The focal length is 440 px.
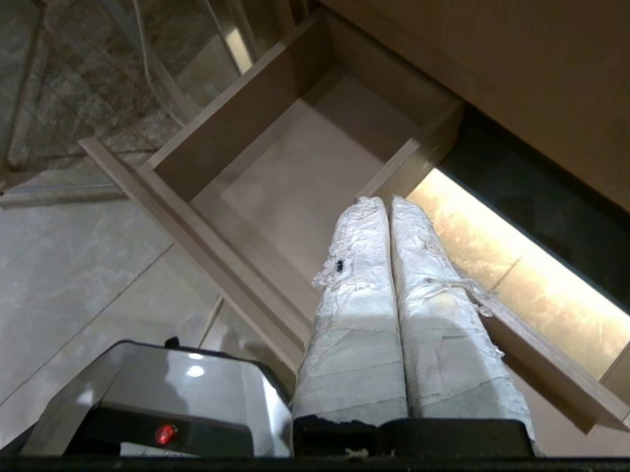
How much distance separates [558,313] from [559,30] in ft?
1.441

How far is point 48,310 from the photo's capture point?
1.026m

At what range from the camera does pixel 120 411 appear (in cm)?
67.3

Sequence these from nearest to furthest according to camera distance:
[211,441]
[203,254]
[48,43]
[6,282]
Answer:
[203,254] < [211,441] < [6,282] < [48,43]

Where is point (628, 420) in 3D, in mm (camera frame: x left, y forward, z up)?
(-347, 450, -204)

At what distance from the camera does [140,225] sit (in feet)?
3.490

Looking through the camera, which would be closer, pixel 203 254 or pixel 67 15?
pixel 203 254

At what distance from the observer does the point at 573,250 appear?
66.7 centimetres

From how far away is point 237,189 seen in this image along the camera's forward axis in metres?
0.757

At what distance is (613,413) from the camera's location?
0.456m

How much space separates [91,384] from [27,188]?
2.092 ft

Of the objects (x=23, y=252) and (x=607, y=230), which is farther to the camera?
(x=23, y=252)

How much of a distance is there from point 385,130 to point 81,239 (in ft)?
2.552

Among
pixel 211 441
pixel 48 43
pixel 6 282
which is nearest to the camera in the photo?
pixel 211 441

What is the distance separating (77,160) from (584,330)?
117.5 centimetres

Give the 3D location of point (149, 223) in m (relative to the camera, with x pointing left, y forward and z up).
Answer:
(0.389, 1.060, 0.028)

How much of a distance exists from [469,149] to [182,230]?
0.499 m

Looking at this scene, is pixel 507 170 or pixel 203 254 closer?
pixel 203 254

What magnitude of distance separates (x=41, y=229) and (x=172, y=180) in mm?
600

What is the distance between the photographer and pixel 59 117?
1.189 metres

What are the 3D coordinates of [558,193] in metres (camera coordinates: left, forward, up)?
(-0.409, 0.699, 0.071)

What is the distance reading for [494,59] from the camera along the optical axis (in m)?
0.445

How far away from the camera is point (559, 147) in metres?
0.465
